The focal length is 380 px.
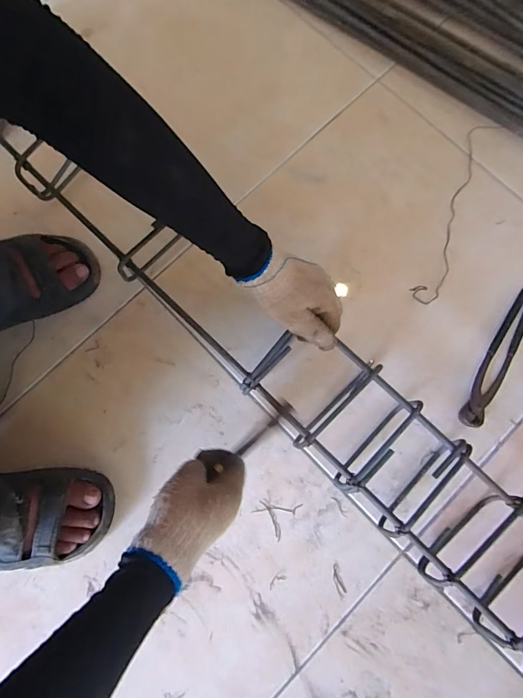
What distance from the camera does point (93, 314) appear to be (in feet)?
1.706

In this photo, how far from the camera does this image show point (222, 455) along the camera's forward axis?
1.359ft

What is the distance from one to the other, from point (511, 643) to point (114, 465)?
1.590ft

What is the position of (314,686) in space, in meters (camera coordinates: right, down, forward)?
(0.063, 0.409, 0.465)

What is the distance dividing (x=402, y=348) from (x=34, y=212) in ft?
1.897

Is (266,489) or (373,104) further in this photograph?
(373,104)

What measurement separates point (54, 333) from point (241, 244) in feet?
1.007

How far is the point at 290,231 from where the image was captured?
0.564 meters

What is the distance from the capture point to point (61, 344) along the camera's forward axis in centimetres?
51.0

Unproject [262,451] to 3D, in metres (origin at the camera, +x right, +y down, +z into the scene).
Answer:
(-0.001, 0.138, 0.511)

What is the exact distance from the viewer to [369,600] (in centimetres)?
48.5

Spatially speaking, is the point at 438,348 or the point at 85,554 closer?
the point at 85,554

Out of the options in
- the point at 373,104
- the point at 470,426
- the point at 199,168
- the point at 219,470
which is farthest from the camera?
the point at 373,104

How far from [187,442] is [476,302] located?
17.89 inches

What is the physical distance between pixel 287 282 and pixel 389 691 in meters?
0.505

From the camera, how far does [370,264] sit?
0.560m

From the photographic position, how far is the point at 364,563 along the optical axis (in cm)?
49.4

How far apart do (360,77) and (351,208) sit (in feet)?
0.756

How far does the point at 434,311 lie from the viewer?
0.550 meters

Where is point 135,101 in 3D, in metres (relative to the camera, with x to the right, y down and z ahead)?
(-0.103, -0.199, 0.297)

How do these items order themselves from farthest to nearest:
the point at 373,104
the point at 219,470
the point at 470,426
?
the point at 373,104 > the point at 470,426 > the point at 219,470

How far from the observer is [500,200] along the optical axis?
596 millimetres

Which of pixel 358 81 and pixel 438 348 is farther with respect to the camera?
pixel 358 81
